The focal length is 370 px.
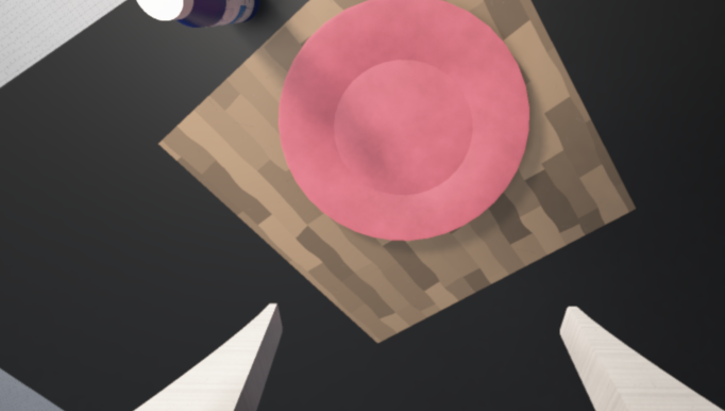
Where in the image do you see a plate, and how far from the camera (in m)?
(404, 117), 0.377 m

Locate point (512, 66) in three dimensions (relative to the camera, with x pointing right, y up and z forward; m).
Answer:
(0.141, 0.129, 0.330)

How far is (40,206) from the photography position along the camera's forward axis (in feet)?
1.570

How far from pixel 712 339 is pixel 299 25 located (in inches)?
27.19

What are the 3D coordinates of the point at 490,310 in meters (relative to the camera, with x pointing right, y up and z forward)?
(0.181, -0.147, 0.500)

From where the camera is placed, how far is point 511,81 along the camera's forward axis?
1.107 ft

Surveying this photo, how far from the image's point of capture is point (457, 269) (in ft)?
1.543

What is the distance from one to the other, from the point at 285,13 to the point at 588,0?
0.276 metres

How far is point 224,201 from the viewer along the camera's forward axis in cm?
45.1

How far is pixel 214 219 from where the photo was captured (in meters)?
0.466

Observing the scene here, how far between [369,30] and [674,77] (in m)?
0.302

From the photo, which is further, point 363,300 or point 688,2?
point 363,300

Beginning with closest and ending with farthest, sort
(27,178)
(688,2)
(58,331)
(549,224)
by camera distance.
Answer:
(688,2)
(549,224)
(27,178)
(58,331)

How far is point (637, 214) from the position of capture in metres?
0.409

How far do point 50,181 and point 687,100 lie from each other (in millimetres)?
705

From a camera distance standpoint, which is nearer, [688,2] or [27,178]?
[688,2]

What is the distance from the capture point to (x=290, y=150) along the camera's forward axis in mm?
394

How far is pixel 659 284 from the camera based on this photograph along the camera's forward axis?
1.489ft
